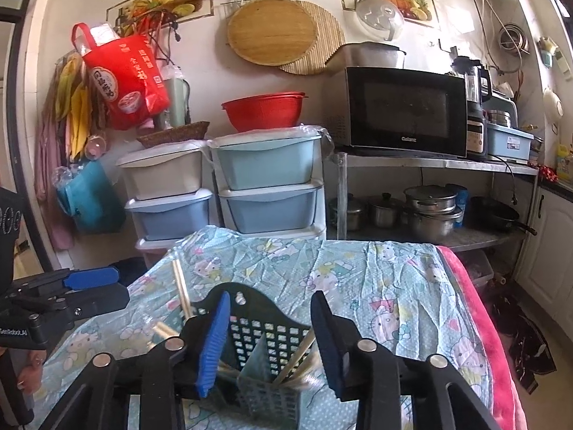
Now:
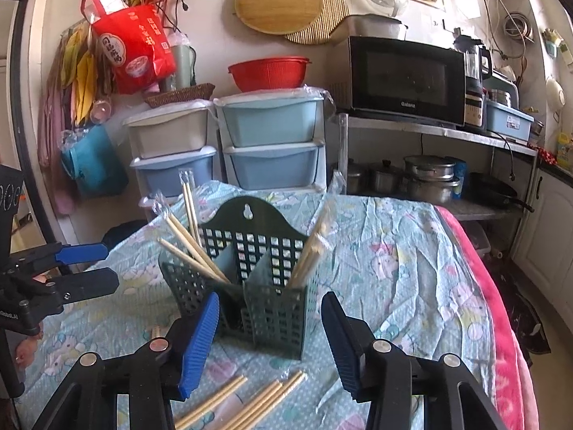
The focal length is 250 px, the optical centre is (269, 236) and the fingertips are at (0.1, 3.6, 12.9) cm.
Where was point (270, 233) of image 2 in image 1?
[265, 319]
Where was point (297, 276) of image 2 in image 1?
[294, 370]
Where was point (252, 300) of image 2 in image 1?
[248, 382]
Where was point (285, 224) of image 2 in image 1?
[280, 314]
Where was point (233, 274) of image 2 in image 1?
[230, 357]
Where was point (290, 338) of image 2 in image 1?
[286, 410]
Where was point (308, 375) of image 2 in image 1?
out of view
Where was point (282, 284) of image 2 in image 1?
[279, 363]
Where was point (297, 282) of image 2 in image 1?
[295, 374]
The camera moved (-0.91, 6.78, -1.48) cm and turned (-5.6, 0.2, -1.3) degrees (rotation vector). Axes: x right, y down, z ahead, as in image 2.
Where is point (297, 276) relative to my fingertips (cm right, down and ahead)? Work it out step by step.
Same point in image 1: (294, 370)
Lens distortion: too large to triangulate
Estimated depth: about 20.3 cm
Right of the camera = (x - centre x) * depth / focal length = (297 - 269) * 20.3 / 250 = 2.3 cm
Down from the camera = (y - centre y) * depth / focal length = (276 - 236) * 20.3 / 250 = 3.2 cm
From the fingertips = (right, down, depth) - fingertips = (2.3, 3.2, 20.3) - (0.1, 3.6, 12.9) = (2.2, -0.4, 7.4) cm
Between the fingers? no
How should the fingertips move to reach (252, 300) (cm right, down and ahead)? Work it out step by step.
Same point in image 1: (248, 382)
Lens distortion: too large to triangulate
Estimated depth: about 24.5 cm
Right of the camera: about -1.7 cm
Down from the camera: about 6.5 cm
From the fingertips = (right, down, depth) - fingertips = (-1.7, 6.5, 24.5) - (0.1, 3.6, 12.9) = (-1.8, 2.9, 11.6) cm
Between the fingers? no
